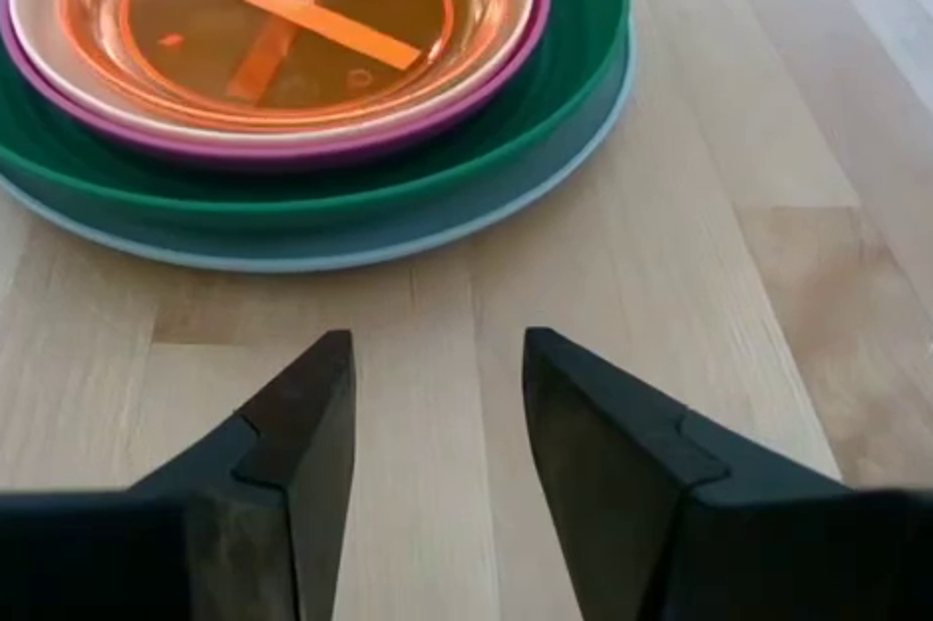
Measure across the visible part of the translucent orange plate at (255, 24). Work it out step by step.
True span ~ 16.6 cm
Edge pixels: (14, 24), (524, 24)
Span in the image = 524 - 14 = 510 px
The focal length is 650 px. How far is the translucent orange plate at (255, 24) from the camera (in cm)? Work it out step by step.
Distance = focal length * true span / span in the image = 650 * 16.6 / 510 = 21.2 cm
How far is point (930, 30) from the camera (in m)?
0.279
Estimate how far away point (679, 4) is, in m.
0.287
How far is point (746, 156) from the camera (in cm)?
23.2
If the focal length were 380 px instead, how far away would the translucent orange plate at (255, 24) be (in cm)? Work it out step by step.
Distance = focal length * true span / span in the image = 380 * 16.6 / 510 = 12.4 cm
